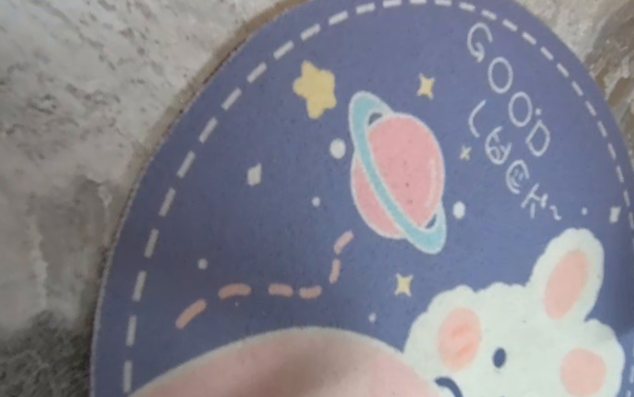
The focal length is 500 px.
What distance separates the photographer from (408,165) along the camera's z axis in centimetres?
12.5

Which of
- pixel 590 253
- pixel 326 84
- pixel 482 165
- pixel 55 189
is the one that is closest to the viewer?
pixel 55 189

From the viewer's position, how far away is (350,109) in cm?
11.6

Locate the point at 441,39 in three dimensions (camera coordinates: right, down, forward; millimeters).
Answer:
(30, -37, 128)

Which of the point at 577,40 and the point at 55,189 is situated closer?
the point at 55,189

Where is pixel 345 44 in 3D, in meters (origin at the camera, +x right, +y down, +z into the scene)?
(0.006, -0.032, 0.115)

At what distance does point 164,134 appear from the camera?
9.8cm

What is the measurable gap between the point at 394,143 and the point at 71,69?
7.2cm

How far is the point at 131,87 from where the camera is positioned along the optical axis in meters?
0.09

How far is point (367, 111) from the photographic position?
11.9 centimetres

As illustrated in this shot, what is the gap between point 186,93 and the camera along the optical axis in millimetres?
99

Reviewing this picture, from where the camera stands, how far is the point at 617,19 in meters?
0.17

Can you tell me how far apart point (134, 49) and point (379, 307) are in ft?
0.25

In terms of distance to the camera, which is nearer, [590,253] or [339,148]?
[339,148]

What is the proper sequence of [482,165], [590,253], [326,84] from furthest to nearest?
[590,253] > [482,165] > [326,84]

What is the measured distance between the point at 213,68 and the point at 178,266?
3.8 cm

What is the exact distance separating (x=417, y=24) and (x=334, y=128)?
0.109 ft

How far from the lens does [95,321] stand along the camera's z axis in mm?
92

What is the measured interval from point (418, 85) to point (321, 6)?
0.03 metres

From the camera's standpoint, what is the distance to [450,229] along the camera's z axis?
5.17 inches

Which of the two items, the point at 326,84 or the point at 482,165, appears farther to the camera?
the point at 482,165

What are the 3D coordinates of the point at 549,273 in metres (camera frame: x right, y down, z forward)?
(0.067, 0.020, 0.152)
